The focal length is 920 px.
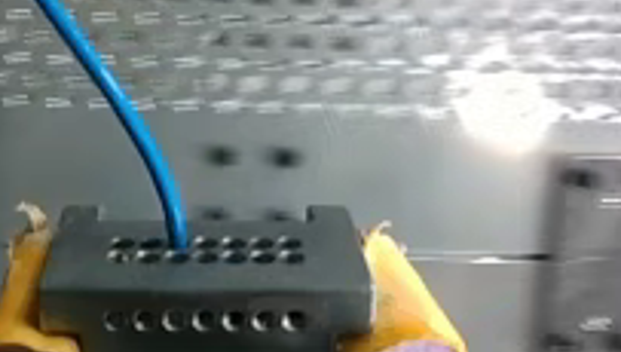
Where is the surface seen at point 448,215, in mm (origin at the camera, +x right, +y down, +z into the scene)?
(65, 19, 455)

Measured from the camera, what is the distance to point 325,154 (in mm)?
442

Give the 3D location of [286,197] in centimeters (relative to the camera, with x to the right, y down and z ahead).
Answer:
(-1.2, 1.0, 44.3)

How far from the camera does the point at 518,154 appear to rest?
45.5 centimetres

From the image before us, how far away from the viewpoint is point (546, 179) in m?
0.459

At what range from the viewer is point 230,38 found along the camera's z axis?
1.399 ft

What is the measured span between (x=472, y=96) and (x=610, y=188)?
78 millimetres

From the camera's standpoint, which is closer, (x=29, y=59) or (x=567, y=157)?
(x=29, y=59)

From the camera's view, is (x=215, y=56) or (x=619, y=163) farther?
(x=619, y=163)

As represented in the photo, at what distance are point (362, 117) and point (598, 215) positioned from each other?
0.121 m

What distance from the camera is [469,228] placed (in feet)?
1.501

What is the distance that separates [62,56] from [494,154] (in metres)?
0.209

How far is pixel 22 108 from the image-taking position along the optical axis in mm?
418

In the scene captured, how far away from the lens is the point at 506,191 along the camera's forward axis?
1.499ft

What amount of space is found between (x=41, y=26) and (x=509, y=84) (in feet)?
0.725

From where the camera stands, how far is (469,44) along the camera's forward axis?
443mm
